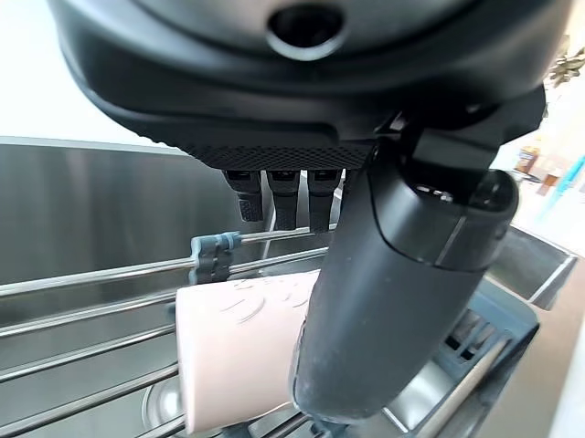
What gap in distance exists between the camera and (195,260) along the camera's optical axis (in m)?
0.198

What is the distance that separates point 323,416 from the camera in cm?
8.0

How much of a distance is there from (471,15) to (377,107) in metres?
0.017

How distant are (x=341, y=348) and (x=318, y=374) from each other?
13mm

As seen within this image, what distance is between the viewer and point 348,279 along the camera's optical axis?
0.193ft

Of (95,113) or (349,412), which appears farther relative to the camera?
(95,113)

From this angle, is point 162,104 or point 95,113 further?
point 95,113

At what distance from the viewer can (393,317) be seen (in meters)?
0.057

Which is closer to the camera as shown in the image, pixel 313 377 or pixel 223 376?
pixel 313 377

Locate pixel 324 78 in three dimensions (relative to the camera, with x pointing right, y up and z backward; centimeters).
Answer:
(0.3, 2.5, -4.5)

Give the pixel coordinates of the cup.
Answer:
[233, 350]

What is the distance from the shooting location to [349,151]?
0.075m

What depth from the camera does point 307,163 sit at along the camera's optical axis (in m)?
0.084

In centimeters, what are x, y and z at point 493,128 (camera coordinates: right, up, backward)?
(3.6, 2.0, -5.3)

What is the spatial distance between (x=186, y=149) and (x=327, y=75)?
1.60 inches

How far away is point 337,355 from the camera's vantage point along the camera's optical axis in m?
0.065

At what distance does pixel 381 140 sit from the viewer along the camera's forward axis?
6.1 centimetres
